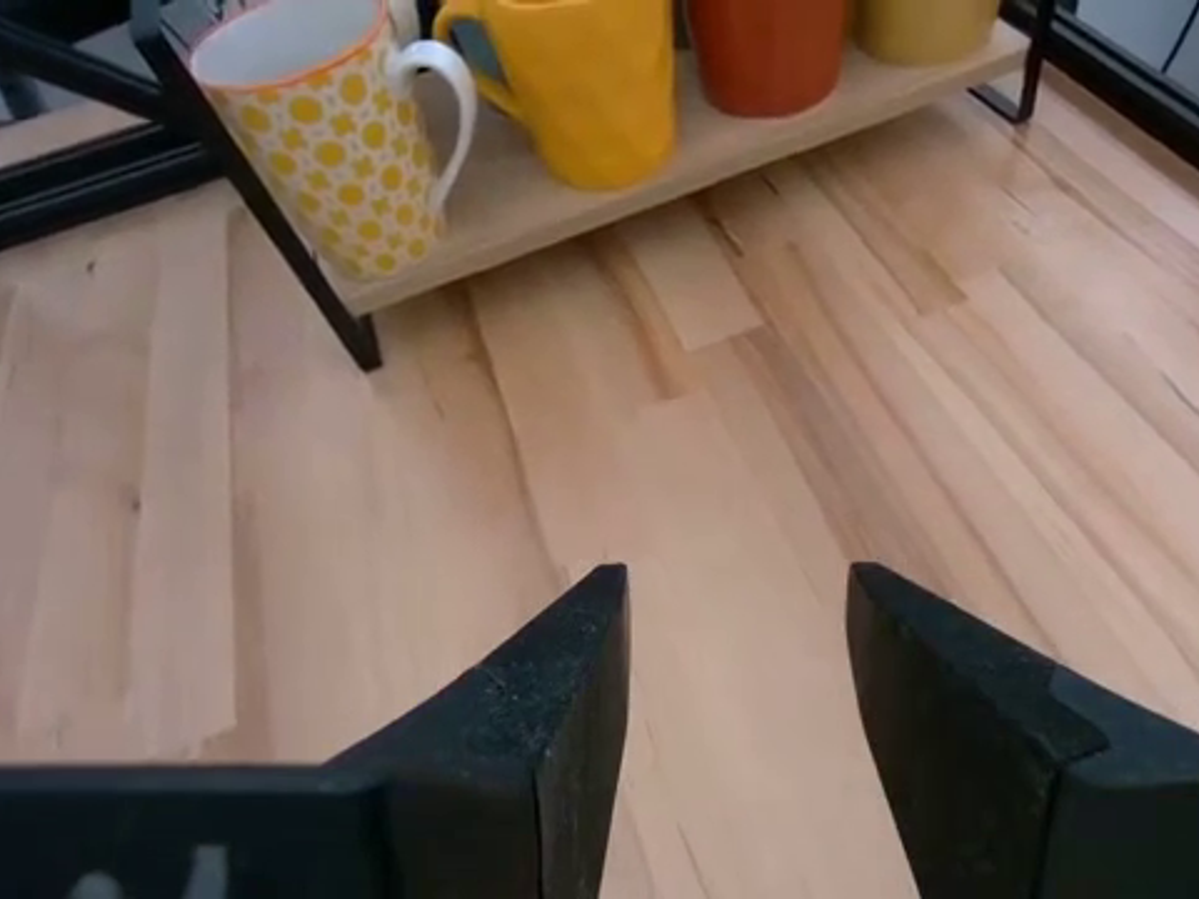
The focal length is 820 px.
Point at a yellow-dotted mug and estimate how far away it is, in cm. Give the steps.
Position in the image: (358, 133)
Endpoints: (262, 180), (454, 52)
Size in pixels = sqrt((454 - 262)^2 + (180 - 52)^2) = 231 px
Physical size ≈ 9.7 cm
Depth = focal length * physical size / size in pixels = 820 * 9.7 / 231 = 34.4 cm
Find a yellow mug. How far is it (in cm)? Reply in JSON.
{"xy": [568, 58], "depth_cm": 35.7}
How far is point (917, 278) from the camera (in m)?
0.415
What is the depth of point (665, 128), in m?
0.413
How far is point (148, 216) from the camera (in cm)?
54.9
